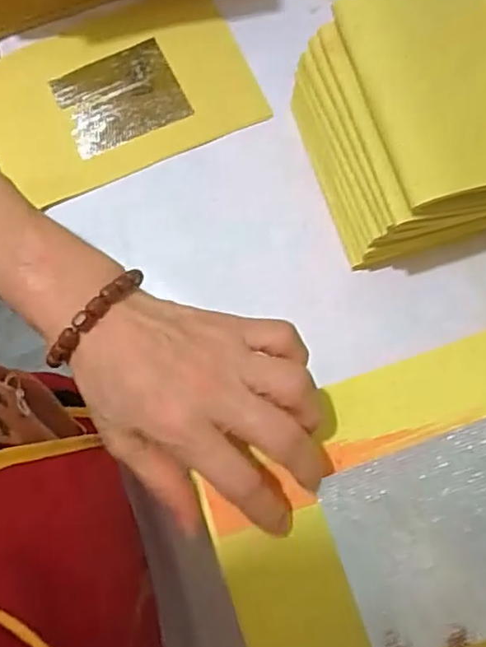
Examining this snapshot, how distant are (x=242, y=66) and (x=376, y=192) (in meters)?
0.203

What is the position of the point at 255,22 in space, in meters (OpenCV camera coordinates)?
(0.012, -0.284, 0.544)

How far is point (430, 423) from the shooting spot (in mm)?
307

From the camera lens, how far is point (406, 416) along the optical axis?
0.308 metres

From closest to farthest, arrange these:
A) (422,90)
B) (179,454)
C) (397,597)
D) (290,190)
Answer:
(179,454)
(397,597)
(422,90)
(290,190)

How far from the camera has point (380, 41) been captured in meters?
0.395

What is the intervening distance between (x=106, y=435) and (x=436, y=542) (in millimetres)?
164

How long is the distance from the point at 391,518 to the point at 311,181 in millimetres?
291

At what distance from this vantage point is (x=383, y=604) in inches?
11.17

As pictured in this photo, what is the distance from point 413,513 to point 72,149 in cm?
38.4

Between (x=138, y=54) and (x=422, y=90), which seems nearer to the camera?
(x=422, y=90)

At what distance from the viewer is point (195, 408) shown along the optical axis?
0.255 metres

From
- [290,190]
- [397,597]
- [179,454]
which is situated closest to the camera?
[179,454]

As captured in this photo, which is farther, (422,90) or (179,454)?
(422,90)

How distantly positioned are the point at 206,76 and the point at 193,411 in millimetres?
367

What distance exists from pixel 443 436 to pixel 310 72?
289 millimetres

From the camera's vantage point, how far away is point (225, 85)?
20.21 inches

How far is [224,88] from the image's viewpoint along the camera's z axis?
0.513 m

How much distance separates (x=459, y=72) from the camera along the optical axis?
0.385 metres

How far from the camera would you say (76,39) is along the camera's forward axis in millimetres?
527

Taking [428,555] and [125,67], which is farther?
[125,67]

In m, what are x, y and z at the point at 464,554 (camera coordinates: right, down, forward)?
(0.104, 0.108, 0.292)

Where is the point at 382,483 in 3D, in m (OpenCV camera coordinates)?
(0.068, 0.077, 0.299)
